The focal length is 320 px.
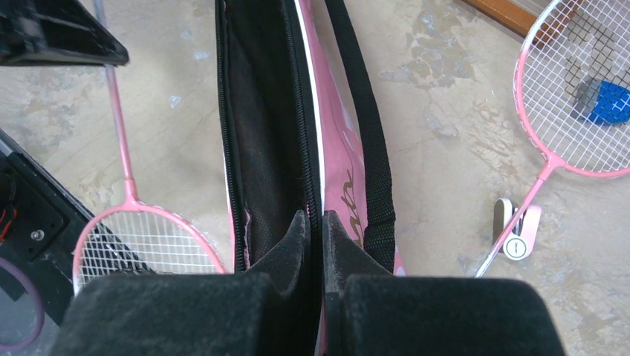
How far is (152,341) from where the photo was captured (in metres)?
0.03

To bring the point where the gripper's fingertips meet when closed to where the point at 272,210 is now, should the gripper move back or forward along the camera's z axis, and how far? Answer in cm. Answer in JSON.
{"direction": "forward", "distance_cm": 2.8}

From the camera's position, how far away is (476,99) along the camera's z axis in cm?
38.7

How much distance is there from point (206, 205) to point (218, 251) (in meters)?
0.06

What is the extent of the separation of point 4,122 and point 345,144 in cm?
51.2

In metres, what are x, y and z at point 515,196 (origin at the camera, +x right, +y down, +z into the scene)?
(0.225, 0.015, 0.371)

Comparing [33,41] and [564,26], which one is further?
[564,26]

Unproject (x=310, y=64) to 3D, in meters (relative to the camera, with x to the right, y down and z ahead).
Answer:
(-0.005, -0.062, 0.168)

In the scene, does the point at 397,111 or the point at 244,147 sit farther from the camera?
the point at 397,111

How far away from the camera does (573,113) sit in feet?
1.23

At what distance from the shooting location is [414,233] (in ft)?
1.23

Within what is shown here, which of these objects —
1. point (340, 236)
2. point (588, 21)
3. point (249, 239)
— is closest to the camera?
point (340, 236)

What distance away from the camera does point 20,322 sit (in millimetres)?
394

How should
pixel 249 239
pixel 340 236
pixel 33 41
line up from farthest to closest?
pixel 33 41 → pixel 249 239 → pixel 340 236

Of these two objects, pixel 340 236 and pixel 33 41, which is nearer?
pixel 340 236

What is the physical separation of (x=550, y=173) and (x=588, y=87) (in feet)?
0.36

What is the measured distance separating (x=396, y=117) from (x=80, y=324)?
1.282 feet

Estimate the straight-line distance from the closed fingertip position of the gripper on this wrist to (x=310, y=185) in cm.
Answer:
1.6

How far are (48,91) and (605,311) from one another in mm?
740

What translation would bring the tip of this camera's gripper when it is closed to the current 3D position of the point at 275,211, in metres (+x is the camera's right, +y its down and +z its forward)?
(-0.024, 0.000, 0.028)

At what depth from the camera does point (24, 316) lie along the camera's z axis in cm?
39.4

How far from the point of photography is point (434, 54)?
0.40m

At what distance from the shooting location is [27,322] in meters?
0.39

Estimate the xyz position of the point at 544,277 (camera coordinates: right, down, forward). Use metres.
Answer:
(0.252, 0.105, 0.359)

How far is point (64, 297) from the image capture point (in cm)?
39.3

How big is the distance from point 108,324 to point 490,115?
0.43 metres

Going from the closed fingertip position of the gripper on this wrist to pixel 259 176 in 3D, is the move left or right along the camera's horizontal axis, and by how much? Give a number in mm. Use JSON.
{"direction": "left", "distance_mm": 33}
